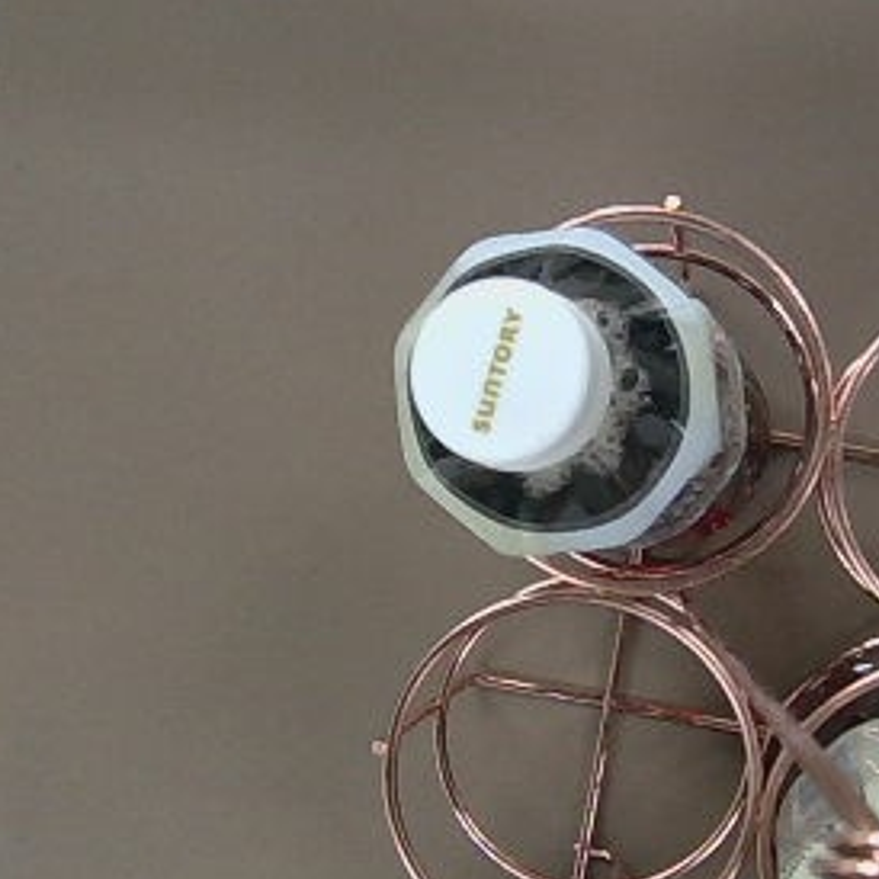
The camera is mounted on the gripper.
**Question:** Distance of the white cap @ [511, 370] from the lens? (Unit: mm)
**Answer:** 263 mm.

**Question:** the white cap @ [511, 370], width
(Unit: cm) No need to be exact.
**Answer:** 4 cm.

